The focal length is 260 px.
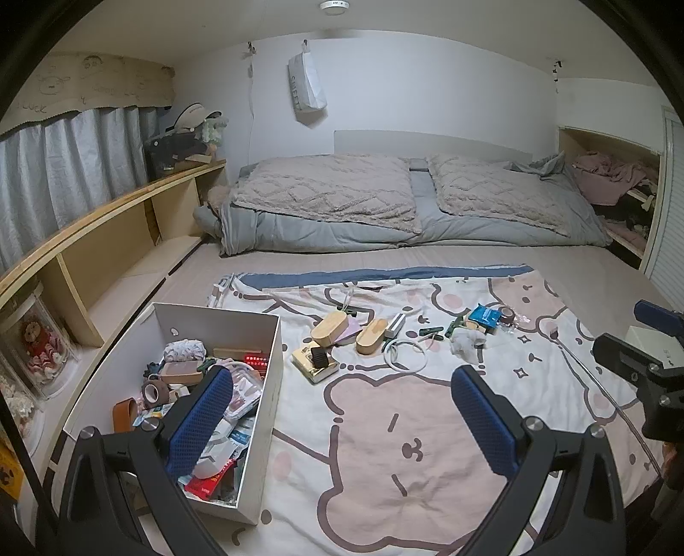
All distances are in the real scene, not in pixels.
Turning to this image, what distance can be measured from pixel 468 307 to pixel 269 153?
1.132m

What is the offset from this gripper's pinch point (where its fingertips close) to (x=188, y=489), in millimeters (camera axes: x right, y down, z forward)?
(-170, 187, 65)

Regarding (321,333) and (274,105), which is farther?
(274,105)

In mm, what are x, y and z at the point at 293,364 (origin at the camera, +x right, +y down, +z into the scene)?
(-87, 135, 480)

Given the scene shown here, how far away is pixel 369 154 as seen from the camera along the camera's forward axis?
3.629 ft

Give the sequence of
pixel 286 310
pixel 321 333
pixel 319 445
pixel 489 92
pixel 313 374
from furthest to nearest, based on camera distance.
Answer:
pixel 489 92, pixel 286 310, pixel 321 333, pixel 313 374, pixel 319 445

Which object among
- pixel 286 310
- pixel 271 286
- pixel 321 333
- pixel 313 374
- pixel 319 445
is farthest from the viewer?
pixel 271 286

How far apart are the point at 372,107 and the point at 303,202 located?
2.173 ft

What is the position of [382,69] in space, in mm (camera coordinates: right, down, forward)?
(208, -1091, 922)

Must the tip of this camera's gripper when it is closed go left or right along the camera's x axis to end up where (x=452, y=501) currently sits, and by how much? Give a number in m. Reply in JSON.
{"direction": "right", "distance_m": 0.148}

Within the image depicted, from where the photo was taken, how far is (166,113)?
3.064ft

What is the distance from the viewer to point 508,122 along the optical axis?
1040mm

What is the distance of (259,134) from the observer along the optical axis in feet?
3.561

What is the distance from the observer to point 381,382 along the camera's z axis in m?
0.433

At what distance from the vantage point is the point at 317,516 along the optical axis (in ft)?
0.776

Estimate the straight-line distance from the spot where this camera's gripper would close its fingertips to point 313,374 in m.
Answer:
0.329

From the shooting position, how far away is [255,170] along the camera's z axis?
100.6cm

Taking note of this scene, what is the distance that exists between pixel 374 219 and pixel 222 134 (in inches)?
35.62

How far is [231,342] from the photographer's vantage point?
44.2 centimetres

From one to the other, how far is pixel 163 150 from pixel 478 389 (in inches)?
52.82

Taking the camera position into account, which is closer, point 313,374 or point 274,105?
point 313,374

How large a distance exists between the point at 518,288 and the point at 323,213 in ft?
2.279

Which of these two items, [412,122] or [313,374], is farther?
[412,122]

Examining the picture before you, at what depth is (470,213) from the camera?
0.941 meters

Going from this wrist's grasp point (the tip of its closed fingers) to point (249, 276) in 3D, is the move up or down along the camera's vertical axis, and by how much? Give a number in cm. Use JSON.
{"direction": "up", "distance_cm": 8.4}

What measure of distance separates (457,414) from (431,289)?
13.63 inches

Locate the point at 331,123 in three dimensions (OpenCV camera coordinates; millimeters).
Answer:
(-40, -820, 1080)
